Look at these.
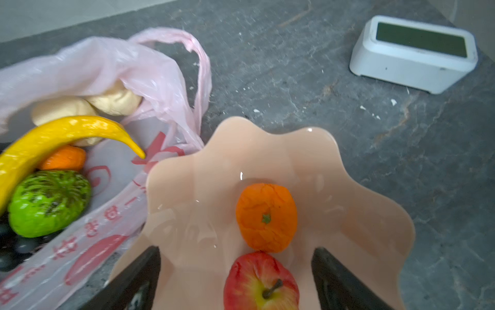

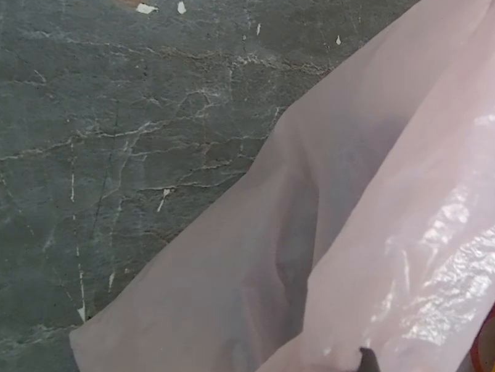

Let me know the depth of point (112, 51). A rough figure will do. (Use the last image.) Somewhere near 18 cm.
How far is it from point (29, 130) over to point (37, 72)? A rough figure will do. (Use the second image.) About 2 cm apart.
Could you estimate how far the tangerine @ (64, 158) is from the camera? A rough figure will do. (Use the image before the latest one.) Close to 23 cm.
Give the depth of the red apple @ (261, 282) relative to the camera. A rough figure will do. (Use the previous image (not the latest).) Approximately 14 cm.
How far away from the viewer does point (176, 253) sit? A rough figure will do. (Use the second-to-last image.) Around 19 cm.
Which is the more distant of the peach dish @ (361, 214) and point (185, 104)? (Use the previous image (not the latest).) Farther: point (185, 104)
